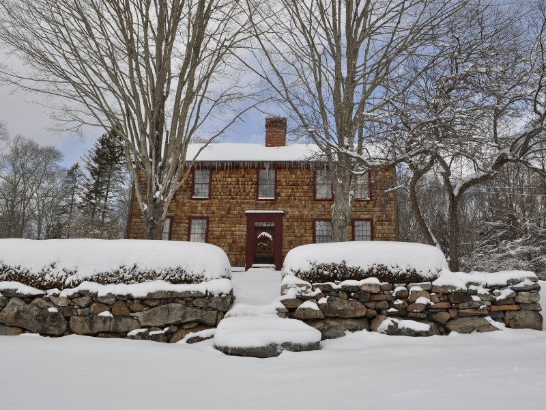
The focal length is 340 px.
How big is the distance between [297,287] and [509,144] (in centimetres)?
552

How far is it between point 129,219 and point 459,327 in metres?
13.8

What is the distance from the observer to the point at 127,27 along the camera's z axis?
7.67m

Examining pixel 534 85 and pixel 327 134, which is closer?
pixel 534 85

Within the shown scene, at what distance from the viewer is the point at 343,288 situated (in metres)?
5.30

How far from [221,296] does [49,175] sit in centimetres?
2634

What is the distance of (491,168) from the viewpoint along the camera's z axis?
6715 mm

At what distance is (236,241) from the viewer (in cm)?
1484

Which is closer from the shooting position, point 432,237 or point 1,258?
point 1,258

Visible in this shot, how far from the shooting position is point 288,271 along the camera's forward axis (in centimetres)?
587

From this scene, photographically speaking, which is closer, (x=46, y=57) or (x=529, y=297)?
(x=529, y=297)

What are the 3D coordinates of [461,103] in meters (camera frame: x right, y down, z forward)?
(3.67, -1.98, 6.63)

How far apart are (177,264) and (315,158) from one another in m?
5.15

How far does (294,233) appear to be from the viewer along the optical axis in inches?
583

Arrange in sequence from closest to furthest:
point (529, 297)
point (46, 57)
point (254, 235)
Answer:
point (529, 297)
point (46, 57)
point (254, 235)

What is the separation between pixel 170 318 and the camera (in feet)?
16.7

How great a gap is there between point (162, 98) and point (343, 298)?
6425mm

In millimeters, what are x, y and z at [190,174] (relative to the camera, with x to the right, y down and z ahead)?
(-3770, -1392, 15578)

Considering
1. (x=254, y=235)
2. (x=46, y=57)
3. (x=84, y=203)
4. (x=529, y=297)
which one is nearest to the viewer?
(x=529, y=297)

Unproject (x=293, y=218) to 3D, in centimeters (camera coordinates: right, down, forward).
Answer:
(92, 59, 1496)

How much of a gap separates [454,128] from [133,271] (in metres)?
5.98

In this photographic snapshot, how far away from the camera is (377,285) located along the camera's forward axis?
5270 millimetres

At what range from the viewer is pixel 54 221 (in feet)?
85.6
